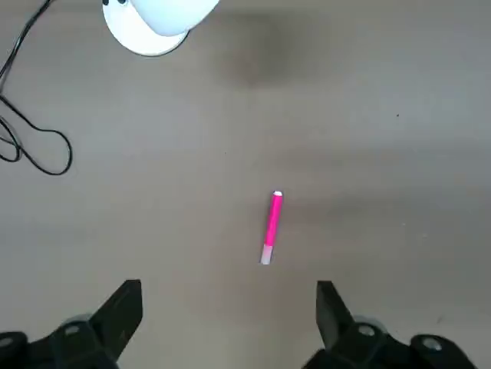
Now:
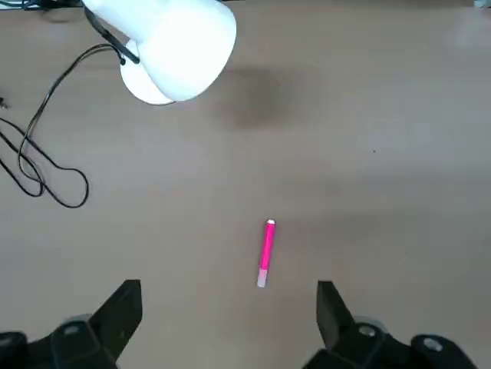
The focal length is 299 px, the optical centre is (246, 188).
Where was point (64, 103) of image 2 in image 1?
[37, 52]
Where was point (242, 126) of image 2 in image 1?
[246, 82]
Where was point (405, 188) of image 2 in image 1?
[431, 158]
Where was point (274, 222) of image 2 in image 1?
[281, 194]
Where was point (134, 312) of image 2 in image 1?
on the gripper
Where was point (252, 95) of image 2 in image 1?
[259, 45]
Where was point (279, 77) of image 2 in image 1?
[291, 23]
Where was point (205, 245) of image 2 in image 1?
[203, 218]
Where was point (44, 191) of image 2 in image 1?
[22, 155]
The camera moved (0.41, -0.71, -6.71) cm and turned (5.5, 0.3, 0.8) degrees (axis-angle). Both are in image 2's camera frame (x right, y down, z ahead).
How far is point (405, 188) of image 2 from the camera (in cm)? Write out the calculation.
Same point in image 1: (431, 158)
Lens distortion: small
Corrected for the turn = (431, 158) rotated by (-5.5, -0.3, -0.8) degrees = (428, 184)
Shift in x = 428 − 405 = 23 px
Pixels from centre = 428 − 246 = 182 px
Depth = (focal length × move right − pixels from centre × move ahead) / shift = (299 × 0.41 − 182 × (-6.71)) / 23 = (122.59 − (-1221.22)) / 23 = 1343.81 / 23 = 58.4 cm
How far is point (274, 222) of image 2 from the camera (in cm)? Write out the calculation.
Same point in image 1: (281, 194)
Lens distortion: small
Corrected for the turn = (281, 194) rotated by (-5.5, -0.3, -0.8) degrees = (280, 222)
Shift in x = 280 − 274 = 6 px, too small to triangulate
Depth by eye ≈ 57.5 cm
